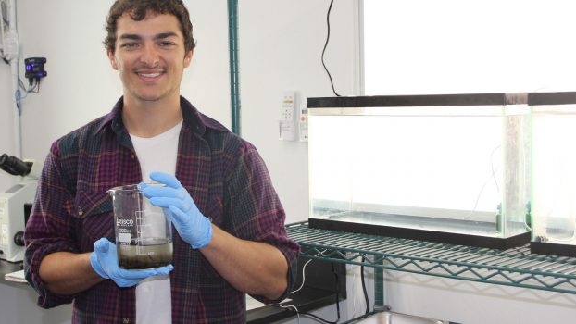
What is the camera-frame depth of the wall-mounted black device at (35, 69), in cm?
370.1
